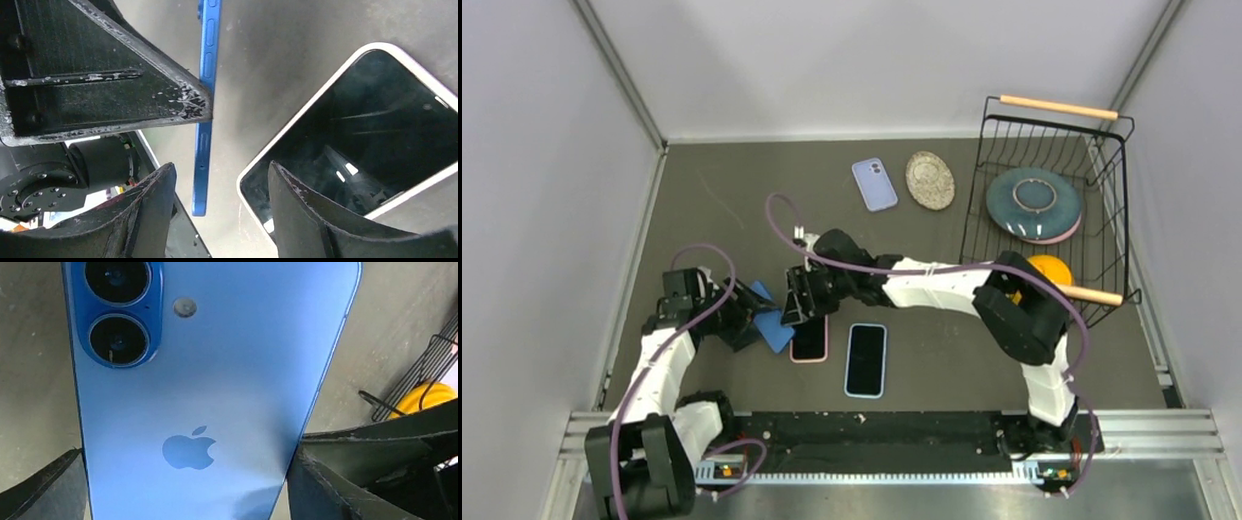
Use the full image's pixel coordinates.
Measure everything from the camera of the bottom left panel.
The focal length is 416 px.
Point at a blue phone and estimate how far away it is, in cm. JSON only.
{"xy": [205, 384], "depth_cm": 11.7}
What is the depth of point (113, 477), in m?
0.144
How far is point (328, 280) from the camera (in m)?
0.097
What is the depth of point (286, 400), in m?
0.122
